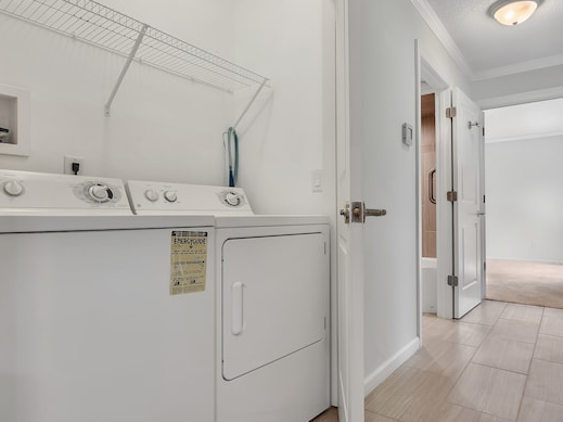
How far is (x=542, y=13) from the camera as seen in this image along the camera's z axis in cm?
269

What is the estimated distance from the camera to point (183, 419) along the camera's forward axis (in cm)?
105

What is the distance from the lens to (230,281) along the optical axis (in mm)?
1191

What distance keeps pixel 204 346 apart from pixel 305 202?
2.85 feet

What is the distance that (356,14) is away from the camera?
3.84 ft

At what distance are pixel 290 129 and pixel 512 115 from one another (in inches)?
203

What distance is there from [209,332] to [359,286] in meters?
0.49

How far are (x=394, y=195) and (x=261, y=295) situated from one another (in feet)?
3.78

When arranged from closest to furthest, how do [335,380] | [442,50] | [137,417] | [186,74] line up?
[137,417] → [335,380] → [186,74] → [442,50]

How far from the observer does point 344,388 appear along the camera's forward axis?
1.32m

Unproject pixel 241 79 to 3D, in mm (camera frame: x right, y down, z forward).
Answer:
(-232, -757, 2047)

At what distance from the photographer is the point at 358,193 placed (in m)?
1.14

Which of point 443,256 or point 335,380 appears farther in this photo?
point 443,256

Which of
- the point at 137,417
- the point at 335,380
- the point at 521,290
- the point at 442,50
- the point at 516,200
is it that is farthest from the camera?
the point at 516,200

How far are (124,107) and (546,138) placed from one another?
7621 mm

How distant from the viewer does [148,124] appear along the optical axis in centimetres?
174

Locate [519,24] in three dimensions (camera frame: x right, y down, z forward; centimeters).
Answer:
(190, -149, 283)

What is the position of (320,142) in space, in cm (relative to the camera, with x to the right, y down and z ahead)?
(18, -32, 167)

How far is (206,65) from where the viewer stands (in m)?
1.93

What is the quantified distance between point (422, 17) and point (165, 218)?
250cm

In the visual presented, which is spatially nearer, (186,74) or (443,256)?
(186,74)

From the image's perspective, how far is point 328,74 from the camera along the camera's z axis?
166 cm

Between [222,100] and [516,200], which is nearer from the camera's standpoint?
[222,100]
